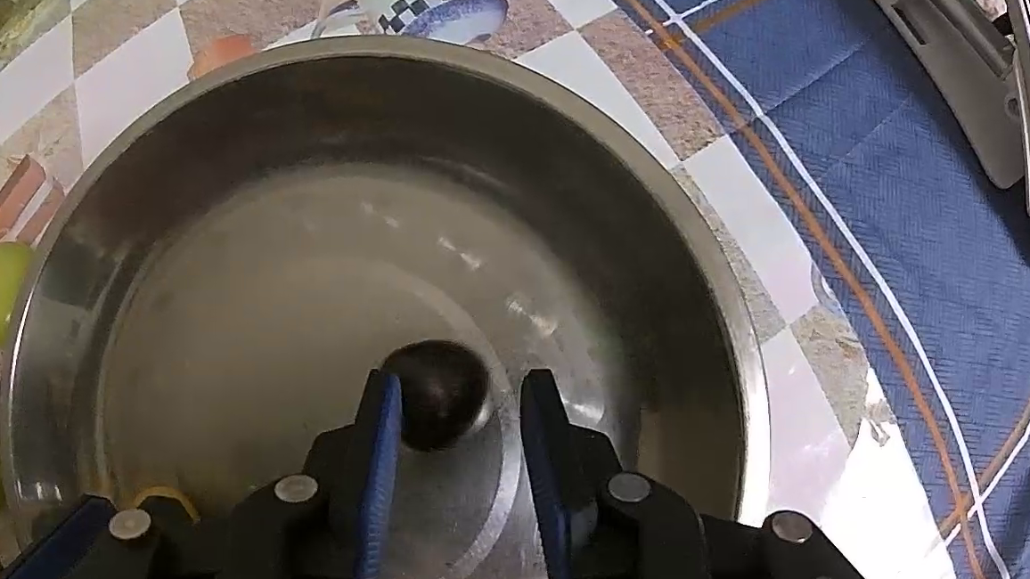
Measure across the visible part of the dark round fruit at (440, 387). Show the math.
Physical size ≈ 2.8 cm
Edges: (428, 340), (455, 443)
Size in pixels = √((455 - 428)² + (443 - 340)²) = 106 px
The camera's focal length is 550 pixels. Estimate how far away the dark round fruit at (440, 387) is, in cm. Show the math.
Distance from the camera = focal length · physical size / size in pixels = 550 · 2.8 / 106 = 14.5 cm
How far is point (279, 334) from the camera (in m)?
0.16
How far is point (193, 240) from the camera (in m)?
0.17
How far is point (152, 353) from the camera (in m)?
0.17
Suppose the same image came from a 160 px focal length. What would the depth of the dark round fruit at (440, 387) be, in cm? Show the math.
Distance from the camera = focal length · physical size / size in pixels = 160 · 2.8 / 106 = 4.2 cm
